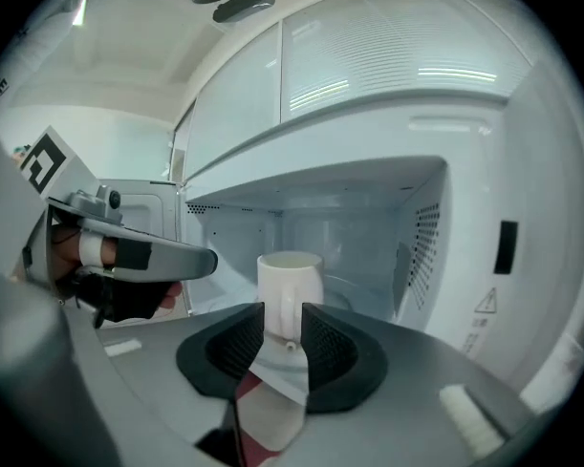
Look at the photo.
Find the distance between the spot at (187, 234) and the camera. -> Its depth is about 21.3 centimetres.
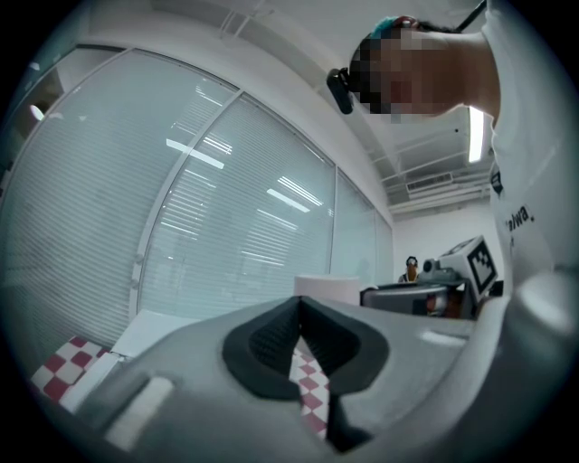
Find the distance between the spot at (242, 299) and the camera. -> Its depth is about 62.8 centimetres.
